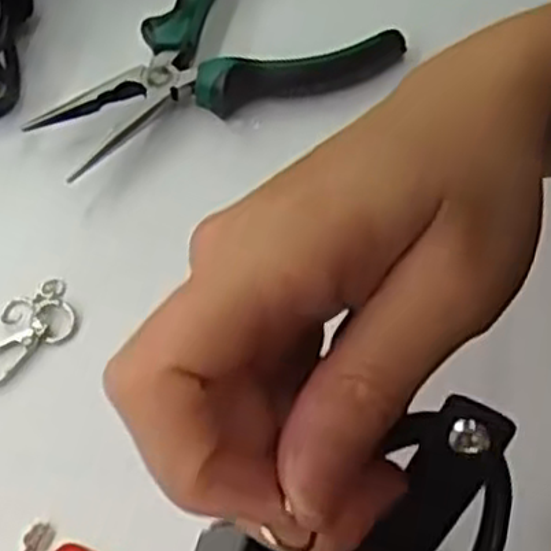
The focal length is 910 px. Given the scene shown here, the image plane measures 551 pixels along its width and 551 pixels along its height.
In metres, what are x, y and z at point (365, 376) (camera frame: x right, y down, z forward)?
(0.017, 0.019, 0.179)

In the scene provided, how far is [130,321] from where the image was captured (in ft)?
1.10

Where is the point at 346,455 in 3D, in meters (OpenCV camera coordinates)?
(0.013, 0.033, 0.176)

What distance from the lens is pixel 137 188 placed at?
35.8 centimetres

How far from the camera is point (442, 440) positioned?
0.617ft

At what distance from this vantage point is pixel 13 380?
323mm

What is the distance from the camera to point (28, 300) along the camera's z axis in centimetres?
33.6

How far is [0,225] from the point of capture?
0.35 metres

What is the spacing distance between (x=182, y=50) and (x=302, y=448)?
24.4 centimetres

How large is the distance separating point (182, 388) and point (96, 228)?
0.20 meters

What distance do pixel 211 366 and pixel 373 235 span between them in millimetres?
41

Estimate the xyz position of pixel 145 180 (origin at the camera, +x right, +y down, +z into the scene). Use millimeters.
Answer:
(-52, -38, 360)

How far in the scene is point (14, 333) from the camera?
33.0cm

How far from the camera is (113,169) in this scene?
1.172 feet

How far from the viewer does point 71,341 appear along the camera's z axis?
0.33m
